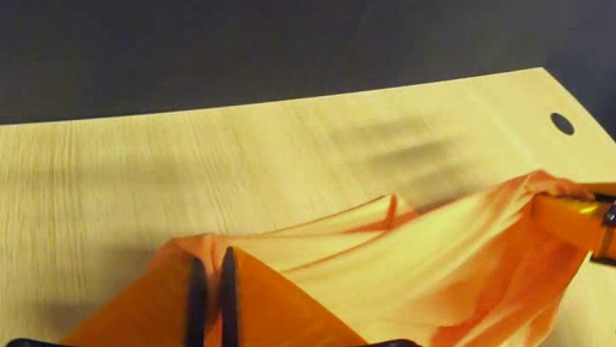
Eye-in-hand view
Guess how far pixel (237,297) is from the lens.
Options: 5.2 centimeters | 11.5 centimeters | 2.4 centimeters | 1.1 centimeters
11.5 centimeters
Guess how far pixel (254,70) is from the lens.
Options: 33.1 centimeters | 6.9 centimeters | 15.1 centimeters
33.1 centimeters
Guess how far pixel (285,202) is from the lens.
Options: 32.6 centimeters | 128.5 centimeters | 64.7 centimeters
32.6 centimeters
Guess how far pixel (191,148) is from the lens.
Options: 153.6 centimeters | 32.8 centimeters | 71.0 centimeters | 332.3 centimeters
32.8 centimeters
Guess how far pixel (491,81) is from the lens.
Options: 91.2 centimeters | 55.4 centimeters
55.4 centimeters
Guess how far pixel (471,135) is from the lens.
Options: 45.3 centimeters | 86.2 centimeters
45.3 centimeters
